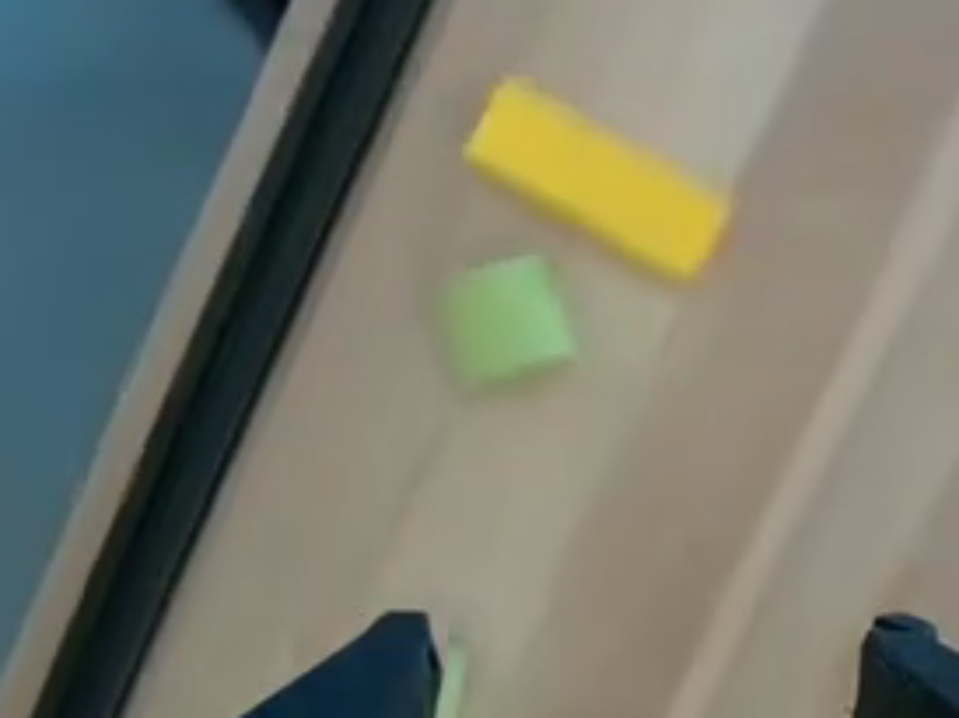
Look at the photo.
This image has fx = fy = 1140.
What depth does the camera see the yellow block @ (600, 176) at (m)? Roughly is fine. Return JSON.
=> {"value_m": 0.31}
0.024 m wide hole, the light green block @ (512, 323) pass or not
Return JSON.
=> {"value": false}
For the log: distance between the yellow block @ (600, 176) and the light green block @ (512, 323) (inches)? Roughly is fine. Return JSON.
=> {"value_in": 2}
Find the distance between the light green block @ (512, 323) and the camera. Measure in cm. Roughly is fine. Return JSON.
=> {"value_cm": 32}
